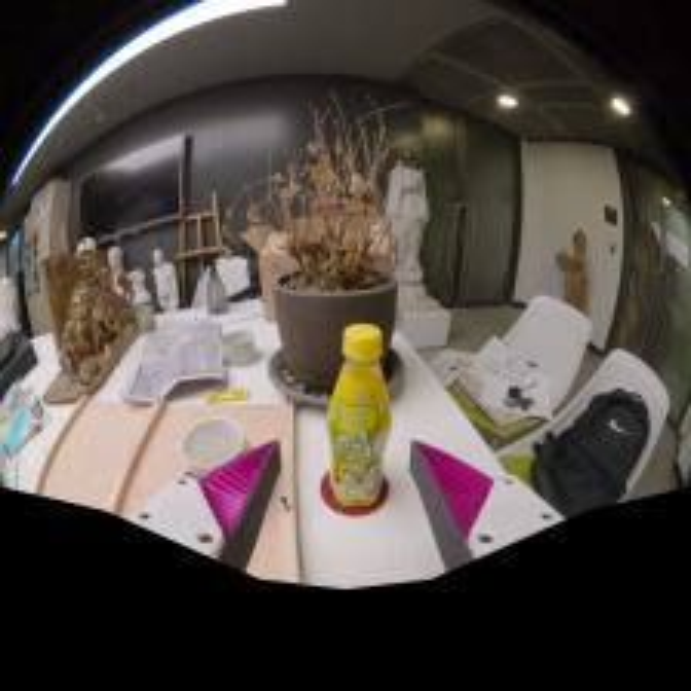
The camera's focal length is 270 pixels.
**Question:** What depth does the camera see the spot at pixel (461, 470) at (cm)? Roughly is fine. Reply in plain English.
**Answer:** From the viewpoint of this photo, the spot at pixel (461, 470) is 11 centimetres away.

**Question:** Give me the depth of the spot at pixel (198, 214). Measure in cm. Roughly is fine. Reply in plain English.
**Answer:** The depth of the spot at pixel (198, 214) is 194 centimetres.

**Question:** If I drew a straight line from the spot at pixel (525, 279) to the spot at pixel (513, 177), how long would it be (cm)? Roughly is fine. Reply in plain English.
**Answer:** Taking depth into account, the spot at pixel (525, 279) and the spot at pixel (513, 177) are 151 centimetres apart.

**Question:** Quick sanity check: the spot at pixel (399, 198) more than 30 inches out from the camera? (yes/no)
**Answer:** Yes.

